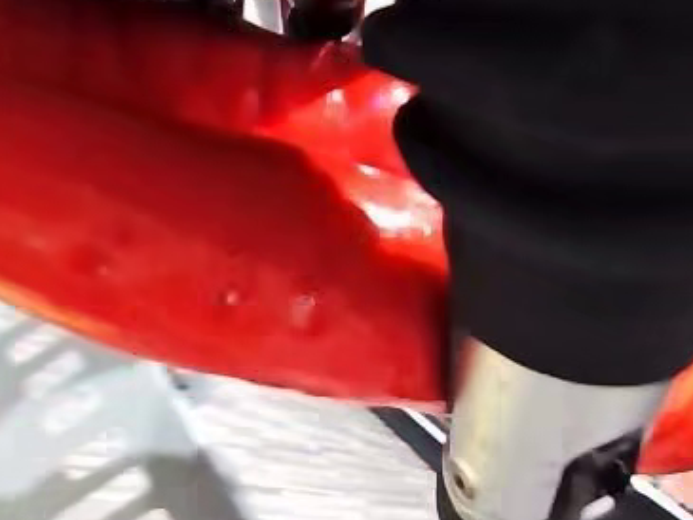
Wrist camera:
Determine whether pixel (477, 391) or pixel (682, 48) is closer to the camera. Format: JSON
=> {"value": "pixel (682, 48)"}
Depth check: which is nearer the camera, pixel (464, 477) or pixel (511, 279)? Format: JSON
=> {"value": "pixel (511, 279)"}
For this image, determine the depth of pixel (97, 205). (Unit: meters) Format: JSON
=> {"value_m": 0.077}
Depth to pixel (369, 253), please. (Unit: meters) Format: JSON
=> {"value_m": 0.088}
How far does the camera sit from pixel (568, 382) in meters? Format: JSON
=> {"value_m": 0.081}
